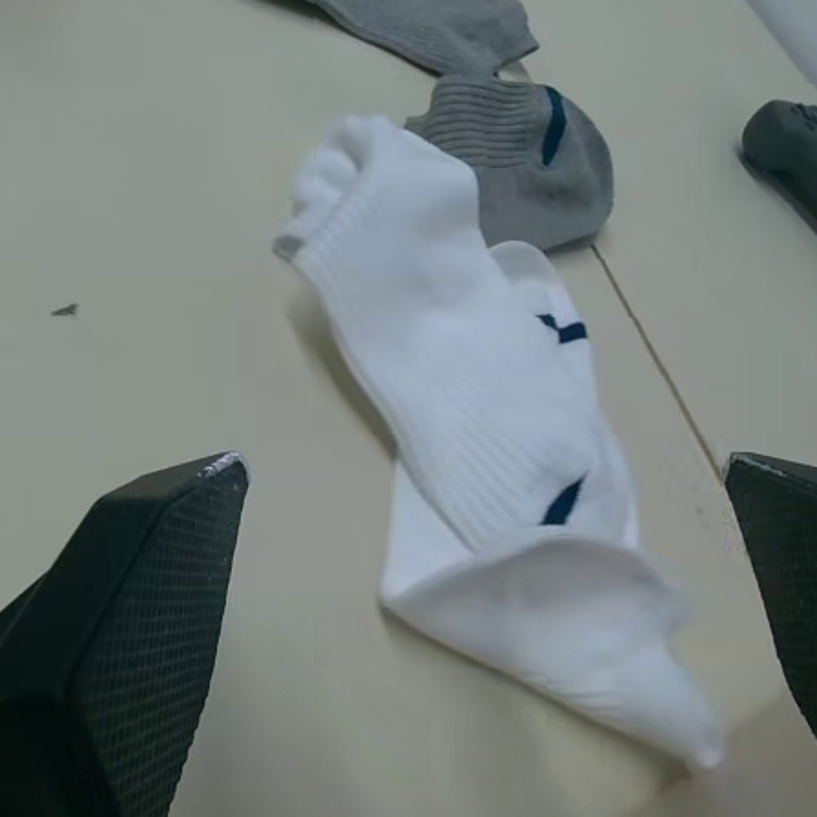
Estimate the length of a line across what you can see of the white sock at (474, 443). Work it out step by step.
Actual size ≈ 18.0 cm
Opposite edges: (358, 118), (567, 704)
Size in the image = √((567 − 358)² + (704 − 118)²) = 622 px
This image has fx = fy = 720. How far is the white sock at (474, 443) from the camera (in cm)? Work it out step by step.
Depth = focal length × actual size ÷ size in the image = 720 × 18.0 ÷ 622 = 20.8 cm
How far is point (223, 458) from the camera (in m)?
0.10
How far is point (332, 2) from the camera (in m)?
0.37
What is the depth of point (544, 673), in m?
0.18
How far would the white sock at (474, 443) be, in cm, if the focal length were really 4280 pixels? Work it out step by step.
Depth = focal length × actual size ÷ size in the image = 4280 × 18.0 ÷ 622 = 123.9 cm
